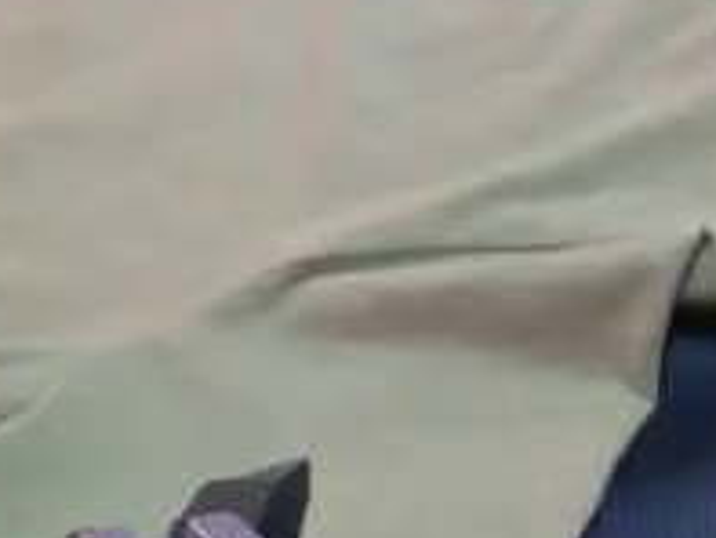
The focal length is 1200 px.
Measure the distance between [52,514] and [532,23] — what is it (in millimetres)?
193

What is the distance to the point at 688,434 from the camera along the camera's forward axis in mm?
259

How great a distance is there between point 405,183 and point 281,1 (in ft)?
0.35

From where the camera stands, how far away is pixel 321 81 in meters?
0.37

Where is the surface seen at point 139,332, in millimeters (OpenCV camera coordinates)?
(-58, 17, 332)

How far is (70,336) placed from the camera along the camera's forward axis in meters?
0.34

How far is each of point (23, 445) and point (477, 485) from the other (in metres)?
0.12

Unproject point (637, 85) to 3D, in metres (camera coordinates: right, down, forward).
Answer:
(0.079, -0.051, 0.327)

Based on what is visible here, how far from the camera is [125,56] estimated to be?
416 millimetres

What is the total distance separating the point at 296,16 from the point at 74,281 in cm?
11.5

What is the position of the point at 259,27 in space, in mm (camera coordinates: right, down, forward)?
(-32, -81, 403)

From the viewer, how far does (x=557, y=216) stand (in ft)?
1.00

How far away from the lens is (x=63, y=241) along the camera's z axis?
0.36 metres

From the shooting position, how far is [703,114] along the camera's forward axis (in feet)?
1.02

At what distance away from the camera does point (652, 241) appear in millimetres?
277

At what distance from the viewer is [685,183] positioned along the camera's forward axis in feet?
0.99

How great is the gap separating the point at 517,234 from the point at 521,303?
0.03 m
